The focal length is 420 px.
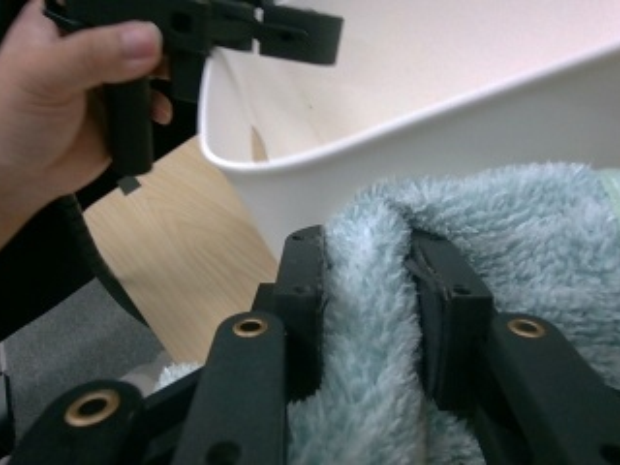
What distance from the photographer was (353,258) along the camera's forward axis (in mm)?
84

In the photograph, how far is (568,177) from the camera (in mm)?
81

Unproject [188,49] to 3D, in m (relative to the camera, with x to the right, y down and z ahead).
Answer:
(-0.053, -0.080, 0.186)

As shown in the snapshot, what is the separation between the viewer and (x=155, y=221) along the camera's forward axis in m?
0.411

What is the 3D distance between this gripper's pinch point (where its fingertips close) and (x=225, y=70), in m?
0.140

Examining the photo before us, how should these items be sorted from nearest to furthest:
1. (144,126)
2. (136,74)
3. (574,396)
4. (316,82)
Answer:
(574,396)
(136,74)
(144,126)
(316,82)

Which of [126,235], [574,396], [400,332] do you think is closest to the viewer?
[574,396]

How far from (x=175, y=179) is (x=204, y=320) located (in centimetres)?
22.4

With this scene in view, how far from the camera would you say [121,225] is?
16.90 inches

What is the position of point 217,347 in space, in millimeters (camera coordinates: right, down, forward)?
(-14, 18, 66)

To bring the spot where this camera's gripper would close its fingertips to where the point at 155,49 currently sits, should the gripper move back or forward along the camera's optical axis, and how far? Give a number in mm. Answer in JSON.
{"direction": "forward", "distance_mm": 71}

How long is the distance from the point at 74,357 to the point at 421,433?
4.730 ft

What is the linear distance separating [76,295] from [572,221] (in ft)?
5.505

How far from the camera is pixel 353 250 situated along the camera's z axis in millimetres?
85

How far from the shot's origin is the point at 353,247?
8.6 centimetres

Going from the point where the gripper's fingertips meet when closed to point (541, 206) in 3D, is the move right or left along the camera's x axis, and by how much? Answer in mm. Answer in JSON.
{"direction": "right", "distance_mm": 33}

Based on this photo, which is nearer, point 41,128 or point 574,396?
point 574,396

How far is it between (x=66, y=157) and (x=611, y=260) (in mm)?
243

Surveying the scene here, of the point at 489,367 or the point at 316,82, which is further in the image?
the point at 316,82

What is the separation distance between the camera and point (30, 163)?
0.217 metres

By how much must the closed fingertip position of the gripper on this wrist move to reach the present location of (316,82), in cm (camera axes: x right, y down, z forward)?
(-0.8, -11.1, 18.0)

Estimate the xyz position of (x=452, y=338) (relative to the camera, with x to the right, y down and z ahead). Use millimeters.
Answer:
(24, 18, 70)

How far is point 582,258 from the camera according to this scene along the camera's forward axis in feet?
0.259

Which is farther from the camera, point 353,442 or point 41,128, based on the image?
point 41,128

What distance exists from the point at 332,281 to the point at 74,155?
0.202 metres

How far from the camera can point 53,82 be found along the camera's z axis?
18.8cm
